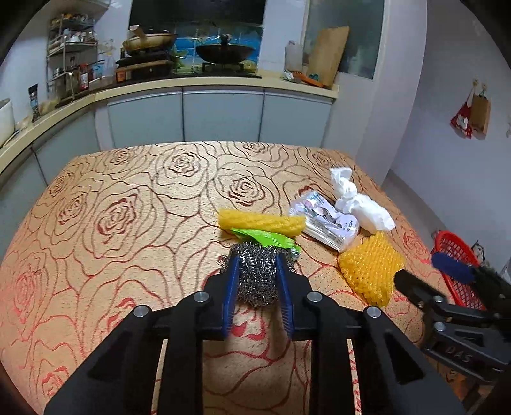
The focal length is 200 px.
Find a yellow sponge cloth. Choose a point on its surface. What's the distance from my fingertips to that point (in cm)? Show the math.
Where the fingertips would meet: at (254, 263), depth ≈ 13.1 cm
Yellow sponge cloth: at (290, 226), depth ≈ 17.4 cm
Forward = object depth − fingertip depth = 17.4 − 13.1 = 4.3 cm
Right of the fingertips ≈ 3.1 cm
Down from the fingertips ≈ -2.2 cm
Distance = √(forward² + right² + down²) = √(4.3² + 3.1² + (-2.2)²) = 5.7 cm
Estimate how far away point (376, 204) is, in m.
0.20
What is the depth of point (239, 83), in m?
0.72
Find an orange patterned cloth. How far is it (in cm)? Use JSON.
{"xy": [123, 231], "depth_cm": 18.2}
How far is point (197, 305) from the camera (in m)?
0.07
